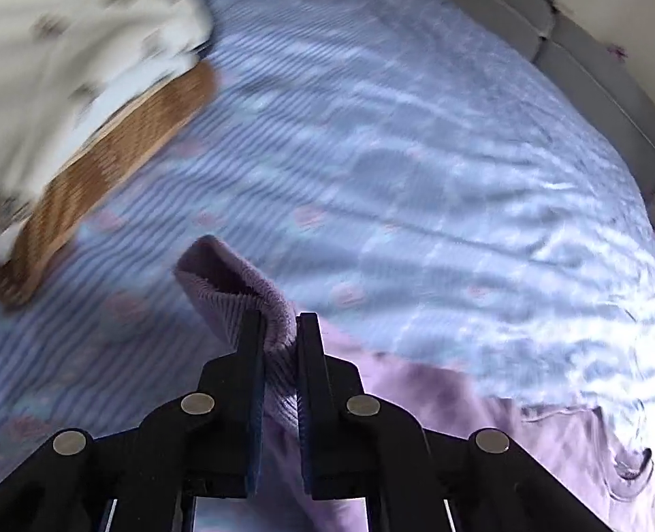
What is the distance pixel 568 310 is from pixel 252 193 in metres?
0.363

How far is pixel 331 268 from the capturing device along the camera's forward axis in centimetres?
28.1

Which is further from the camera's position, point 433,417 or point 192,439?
point 433,417

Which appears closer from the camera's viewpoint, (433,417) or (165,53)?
(165,53)

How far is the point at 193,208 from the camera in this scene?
0.261 metres

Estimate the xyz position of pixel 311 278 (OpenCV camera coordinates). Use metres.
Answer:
(-0.010, 0.008, 0.268)

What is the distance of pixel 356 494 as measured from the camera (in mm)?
69

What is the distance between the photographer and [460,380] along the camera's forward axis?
0.249 meters

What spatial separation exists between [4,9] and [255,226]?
20.6 cm

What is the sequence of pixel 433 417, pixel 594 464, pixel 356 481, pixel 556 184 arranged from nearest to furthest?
pixel 356 481
pixel 433 417
pixel 594 464
pixel 556 184

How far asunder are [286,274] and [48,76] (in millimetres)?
177

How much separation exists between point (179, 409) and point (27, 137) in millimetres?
131

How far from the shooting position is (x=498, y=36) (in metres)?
1.411

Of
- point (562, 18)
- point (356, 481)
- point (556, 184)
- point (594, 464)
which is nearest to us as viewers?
point (356, 481)

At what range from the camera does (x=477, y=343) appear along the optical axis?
1.030ft

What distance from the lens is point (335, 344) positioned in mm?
247

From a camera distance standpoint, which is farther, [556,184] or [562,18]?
[562,18]

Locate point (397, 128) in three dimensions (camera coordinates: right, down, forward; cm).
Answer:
(8.4, -15.9, 46.8)

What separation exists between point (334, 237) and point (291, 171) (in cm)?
6.8

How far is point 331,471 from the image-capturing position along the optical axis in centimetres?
6.7

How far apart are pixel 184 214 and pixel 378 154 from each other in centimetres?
22.5

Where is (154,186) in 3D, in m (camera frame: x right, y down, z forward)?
(-0.115, -0.052, 0.258)

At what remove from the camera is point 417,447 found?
6.8cm
